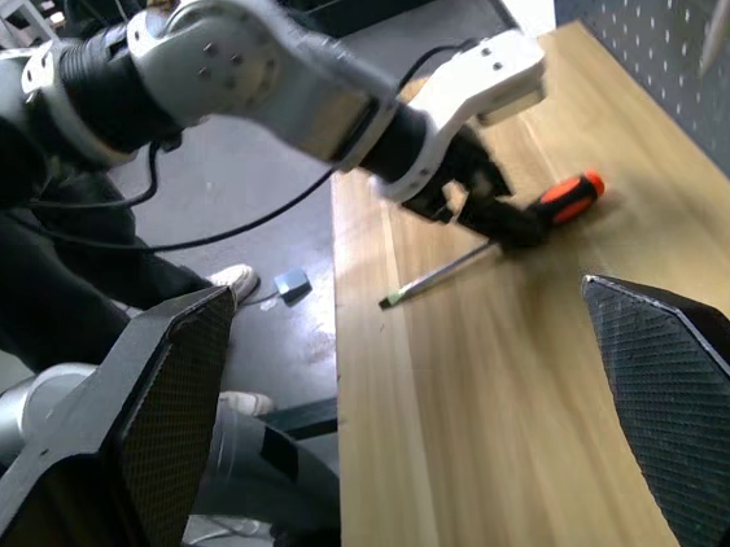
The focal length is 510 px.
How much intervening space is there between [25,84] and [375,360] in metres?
0.254

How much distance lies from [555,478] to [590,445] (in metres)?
0.025

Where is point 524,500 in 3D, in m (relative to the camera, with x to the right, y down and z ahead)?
(0.079, 0.113, 0.258)

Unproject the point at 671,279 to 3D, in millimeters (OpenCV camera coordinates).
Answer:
(182, 3, 306)

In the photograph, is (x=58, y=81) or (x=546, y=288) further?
(x=546, y=288)

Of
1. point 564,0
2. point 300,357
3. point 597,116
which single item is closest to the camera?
point 597,116

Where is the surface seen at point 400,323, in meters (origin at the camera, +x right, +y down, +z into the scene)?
(0.024, 0.034, 0.357)

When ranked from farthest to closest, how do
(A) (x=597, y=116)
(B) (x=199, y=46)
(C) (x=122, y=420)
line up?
(A) (x=597, y=116), (B) (x=199, y=46), (C) (x=122, y=420)

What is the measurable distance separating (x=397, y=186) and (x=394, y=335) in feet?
0.335

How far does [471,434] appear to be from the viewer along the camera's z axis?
0.949 feet

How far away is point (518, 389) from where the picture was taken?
297 millimetres

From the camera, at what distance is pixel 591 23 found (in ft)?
1.721

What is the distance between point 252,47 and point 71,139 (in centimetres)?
11.0

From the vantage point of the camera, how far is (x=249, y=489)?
0.483m

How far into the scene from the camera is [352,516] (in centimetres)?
28.6

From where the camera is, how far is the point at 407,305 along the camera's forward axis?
365mm

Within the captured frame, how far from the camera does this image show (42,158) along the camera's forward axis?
27.4 cm

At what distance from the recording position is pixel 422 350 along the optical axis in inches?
13.25

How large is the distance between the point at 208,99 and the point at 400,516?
241 mm

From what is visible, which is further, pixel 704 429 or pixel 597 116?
pixel 597 116

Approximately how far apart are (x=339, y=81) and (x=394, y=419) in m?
0.196

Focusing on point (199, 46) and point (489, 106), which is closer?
point (199, 46)

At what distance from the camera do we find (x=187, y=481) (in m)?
0.077
